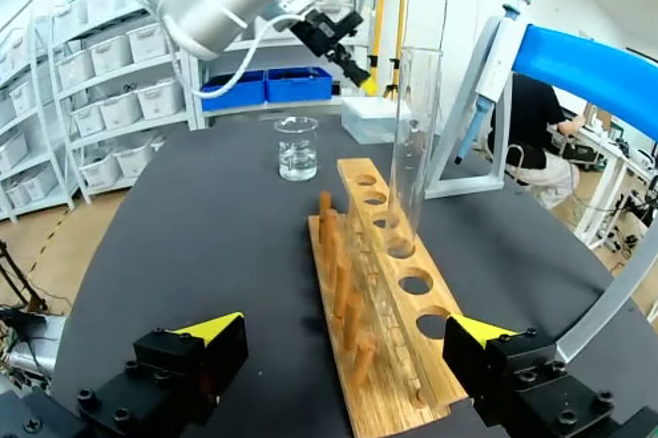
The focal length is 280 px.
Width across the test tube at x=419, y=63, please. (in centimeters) 1.9 centimeters
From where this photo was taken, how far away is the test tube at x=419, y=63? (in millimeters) 110 millimeters
